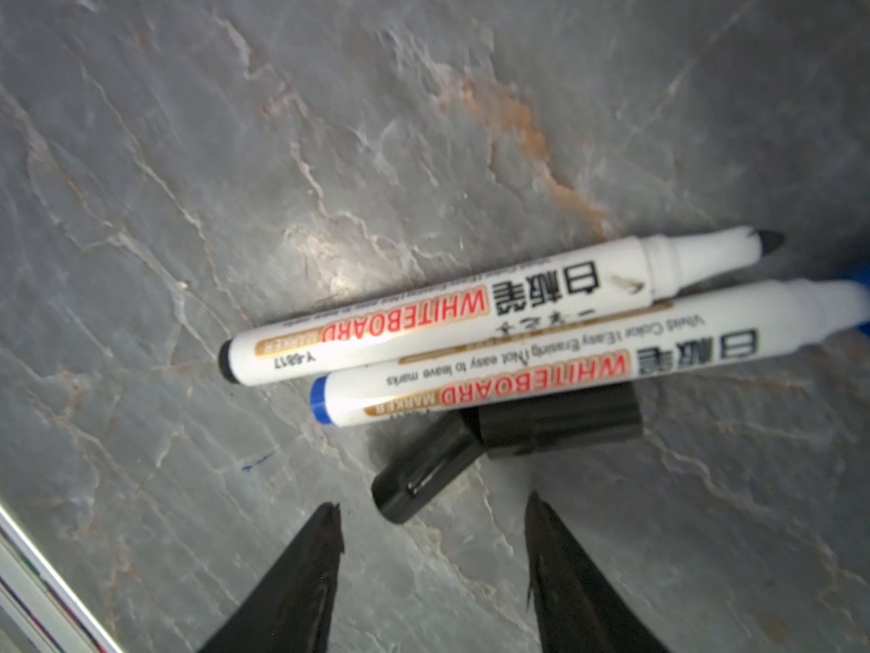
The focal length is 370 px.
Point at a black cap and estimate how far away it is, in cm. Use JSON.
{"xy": [591, 416], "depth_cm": 8.0}
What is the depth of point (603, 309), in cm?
7.2
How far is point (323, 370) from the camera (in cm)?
8.9
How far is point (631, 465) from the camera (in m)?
0.092
